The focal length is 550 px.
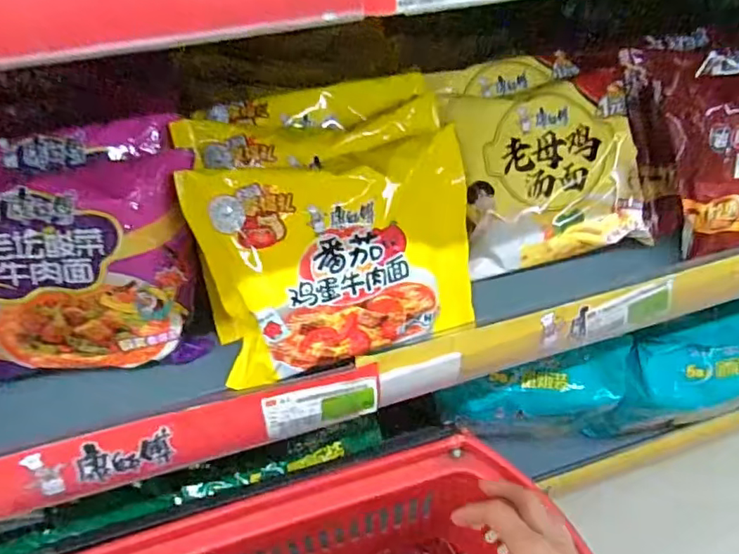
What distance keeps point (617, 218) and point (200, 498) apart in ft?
1.393

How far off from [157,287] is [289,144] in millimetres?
124

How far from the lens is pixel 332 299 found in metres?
0.348

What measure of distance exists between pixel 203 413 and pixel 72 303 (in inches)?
4.21

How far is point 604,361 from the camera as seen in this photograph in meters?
0.557

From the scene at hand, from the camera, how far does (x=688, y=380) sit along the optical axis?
0.568 m

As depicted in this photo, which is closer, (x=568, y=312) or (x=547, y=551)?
(x=547, y=551)

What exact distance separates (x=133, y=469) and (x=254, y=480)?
164 mm

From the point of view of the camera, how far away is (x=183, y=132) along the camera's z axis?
36.2 centimetres

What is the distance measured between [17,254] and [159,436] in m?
0.141

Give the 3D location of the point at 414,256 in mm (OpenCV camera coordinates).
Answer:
(30, -14, 370)

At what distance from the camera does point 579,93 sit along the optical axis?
42.0cm

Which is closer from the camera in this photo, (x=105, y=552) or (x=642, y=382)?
(x=105, y=552)

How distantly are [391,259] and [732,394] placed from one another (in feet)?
1.510

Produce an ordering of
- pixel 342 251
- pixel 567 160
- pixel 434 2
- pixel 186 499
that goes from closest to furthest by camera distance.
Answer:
pixel 434 2 < pixel 342 251 < pixel 567 160 < pixel 186 499

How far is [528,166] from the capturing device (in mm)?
412

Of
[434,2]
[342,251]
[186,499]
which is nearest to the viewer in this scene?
[434,2]

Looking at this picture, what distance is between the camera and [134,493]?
0.497m

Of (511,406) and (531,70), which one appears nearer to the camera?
(531,70)

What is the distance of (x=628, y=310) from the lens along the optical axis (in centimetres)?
43.9

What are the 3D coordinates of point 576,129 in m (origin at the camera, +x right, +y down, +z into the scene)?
(0.157, -0.111, 0.416)

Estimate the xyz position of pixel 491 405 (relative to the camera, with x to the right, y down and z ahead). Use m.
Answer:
(0.128, 0.135, 0.577)

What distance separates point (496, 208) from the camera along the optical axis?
0.409 meters
